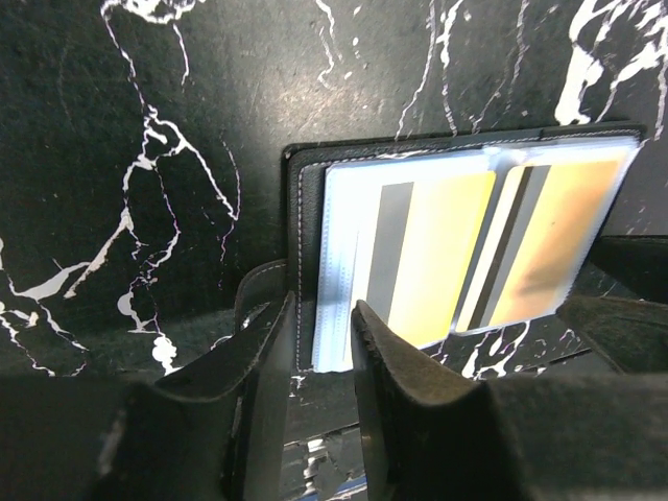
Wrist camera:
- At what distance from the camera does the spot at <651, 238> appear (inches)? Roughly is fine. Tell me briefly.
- I'd estimate 8 inches.
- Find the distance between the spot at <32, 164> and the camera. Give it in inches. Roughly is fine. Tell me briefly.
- Its depth is about 4 inches.
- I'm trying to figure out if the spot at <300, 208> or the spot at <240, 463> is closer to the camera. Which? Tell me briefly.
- Closer: the spot at <240, 463>
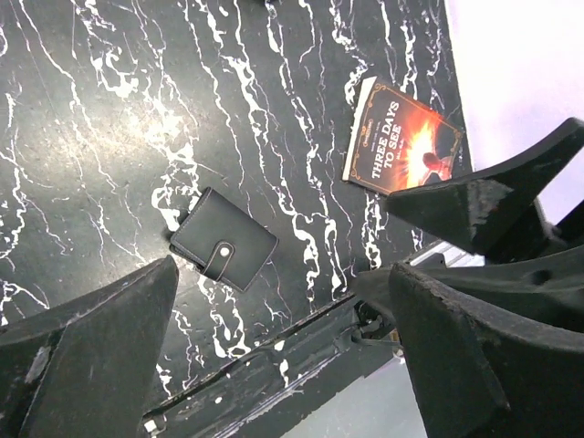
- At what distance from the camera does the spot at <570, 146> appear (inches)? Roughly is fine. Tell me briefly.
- I'd estimate 8 inches.
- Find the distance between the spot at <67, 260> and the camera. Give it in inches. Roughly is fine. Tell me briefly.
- Its depth is about 13 inches.
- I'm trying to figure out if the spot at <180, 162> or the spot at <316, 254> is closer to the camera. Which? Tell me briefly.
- Closer: the spot at <180, 162>
